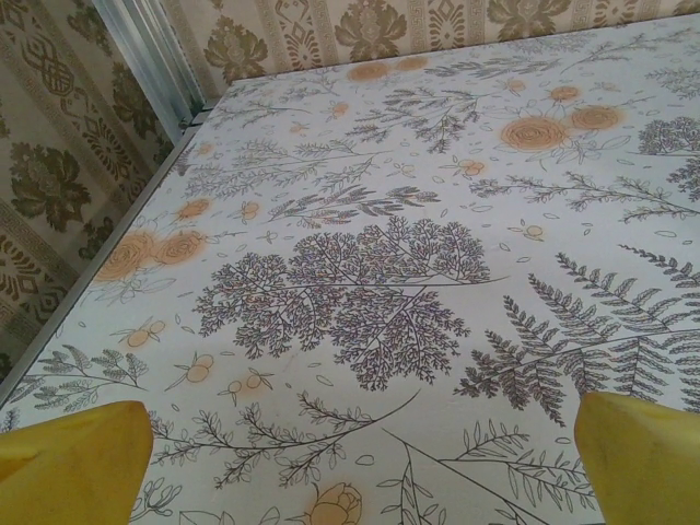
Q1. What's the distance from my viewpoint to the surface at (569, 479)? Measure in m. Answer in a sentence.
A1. The depth of the surface at (569, 479) is 0.143 m.

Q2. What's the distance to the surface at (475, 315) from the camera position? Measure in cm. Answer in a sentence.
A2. The distance between the lens and the surface at (475, 315) is 19.4 cm.

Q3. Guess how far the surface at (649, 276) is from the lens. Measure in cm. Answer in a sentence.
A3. The distance between the lens and the surface at (649, 276) is 19.0 cm.

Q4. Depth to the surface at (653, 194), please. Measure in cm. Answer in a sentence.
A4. The distance between the lens and the surface at (653, 194) is 22.3 cm.

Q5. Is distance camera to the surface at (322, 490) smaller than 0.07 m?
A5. no

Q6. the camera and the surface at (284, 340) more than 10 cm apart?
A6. yes

